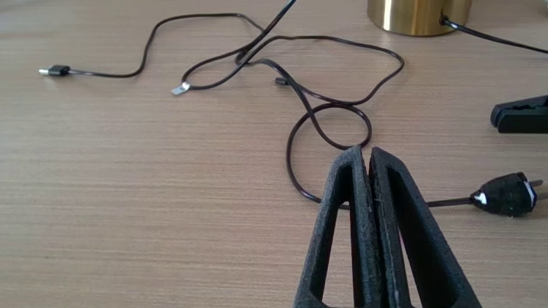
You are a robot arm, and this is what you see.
Input: Would you say the small black plug at (505,196) is wider than 5.6 centimetres? True or false?
Output: False
Input: What's the camera depth reading for the small black plug at (505,196)? Measure in centimeters.
Output: 33.8
Input: Before I go further, how long is the small black plug at (505,196)? Measure in centimeters.
Output: 4.5
